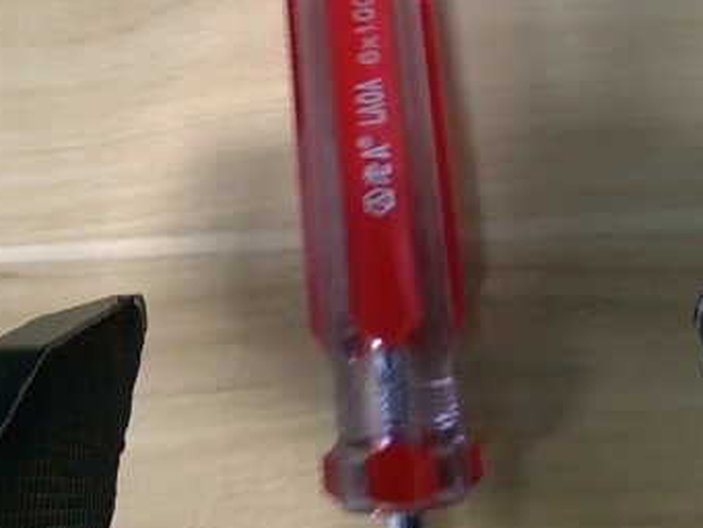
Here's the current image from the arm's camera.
Question: Please report the distance between the lens and the screwdriver at pixel 382,227. Answer in a sentence.
Answer: The photo places the screwdriver at pixel 382,227 at a depth of 118mm.

Question: Out of the spot at pixel 450,244 and the spot at pixel 151,67, which one is the farther away? Answer in a sentence.
Answer: Comparing the spot at pixel 151,67 and the spot at pixel 450,244, the more distant object is the spot at pixel 151,67.

Question: Estimate how far from the lens the spot at pixel 318,67 is. Answer in a sentence.
Answer: The distance between the lens and the spot at pixel 318,67 is 126mm.

Question: From the viewpoint of this shot, is the spot at pixel 631,318 under 70mm away? Write 1 for yes and 0 for no.
Answer: 0

Question: At what distance from the camera does the spot at pixel 372,397 appear? Answer in a sentence.
Answer: The distance from the camera to the spot at pixel 372,397 comes out to 112mm.

